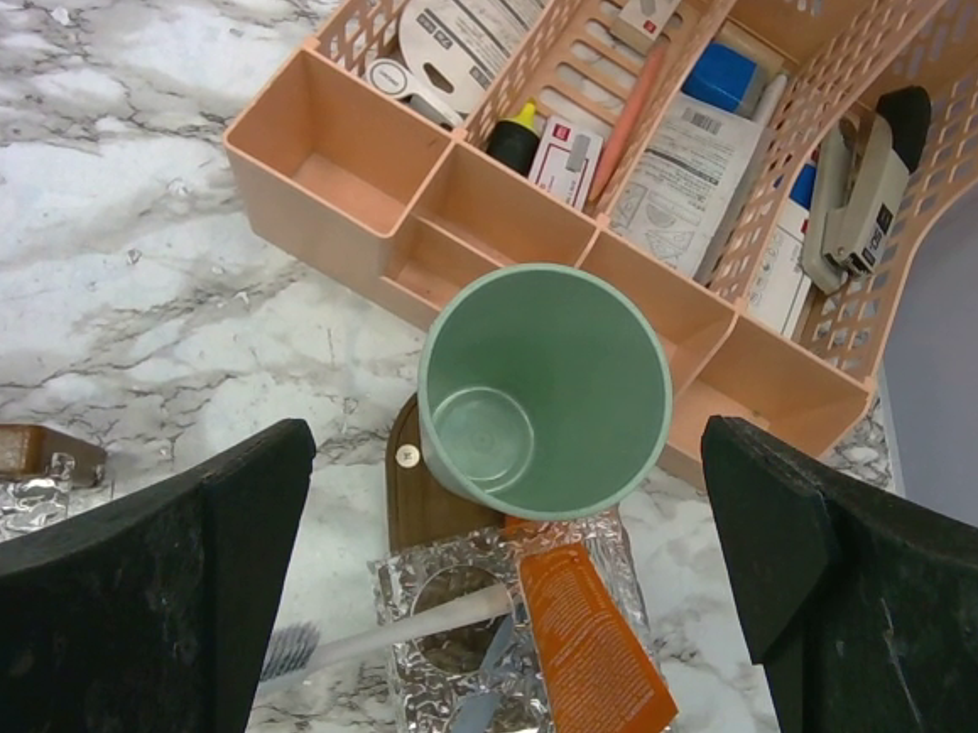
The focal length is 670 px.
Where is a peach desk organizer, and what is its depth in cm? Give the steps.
Pixel: (389, 201)
Edges: (247, 211), (943, 211)
Apparent size = 943 - 247 = 696 px
Real size ≈ 37.5 cm
Depth = focal length × real size / apparent size = 670 × 37.5 / 696 = 36.1 cm
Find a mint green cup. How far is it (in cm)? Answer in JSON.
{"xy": [543, 379], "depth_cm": 31.0}
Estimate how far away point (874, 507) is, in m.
0.09
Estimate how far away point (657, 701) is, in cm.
18.7
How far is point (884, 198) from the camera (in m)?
0.40
